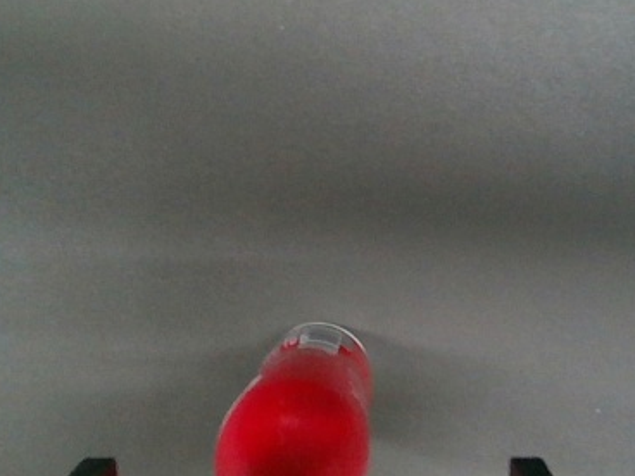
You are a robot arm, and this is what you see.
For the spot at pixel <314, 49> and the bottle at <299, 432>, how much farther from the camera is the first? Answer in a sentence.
The depth of the spot at pixel <314, 49> exceeds that of the bottle at <299, 432> by 12.5 cm.
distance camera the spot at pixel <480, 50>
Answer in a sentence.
The camera depth at the spot at pixel <480, 50> is 31.4 cm.
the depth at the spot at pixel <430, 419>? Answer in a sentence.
The spot at pixel <430, 419> appears at a camera distance of 32.5 cm.
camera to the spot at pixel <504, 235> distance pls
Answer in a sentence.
The spot at pixel <504, 235> appears at a camera distance of 31.7 cm.
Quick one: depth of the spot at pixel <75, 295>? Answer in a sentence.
From the viewpoint of this photo, the spot at pixel <75, 295> is 33.5 cm away.
